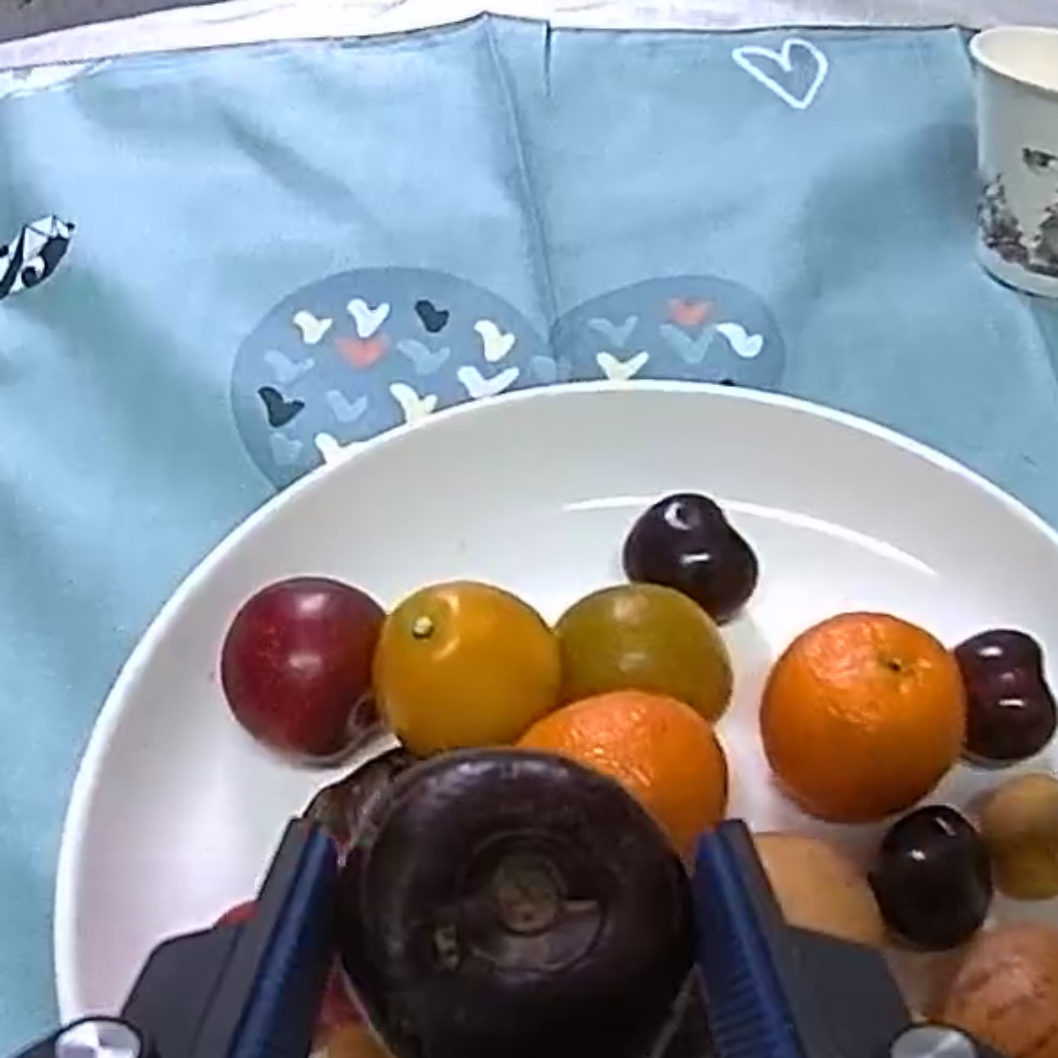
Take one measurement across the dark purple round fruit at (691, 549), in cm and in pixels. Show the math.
True size ≈ 3.2 cm
Endpoints: (635, 523), (756, 579)
Size in pixels = √((756 − 635)² + (579 − 523)²) = 133 px
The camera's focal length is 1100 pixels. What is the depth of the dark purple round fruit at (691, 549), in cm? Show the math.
Distance from the camera = focal length × true size ÷ size in pixels = 1100 × 3.2 ÷ 133 = 26.5 cm
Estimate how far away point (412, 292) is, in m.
0.345
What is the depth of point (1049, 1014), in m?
0.175
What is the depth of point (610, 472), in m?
0.280
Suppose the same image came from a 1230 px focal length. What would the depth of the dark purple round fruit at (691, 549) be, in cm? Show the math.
Distance from the camera = focal length × true size ÷ size in pixels = 1230 × 3.2 ÷ 133 = 29.6 cm
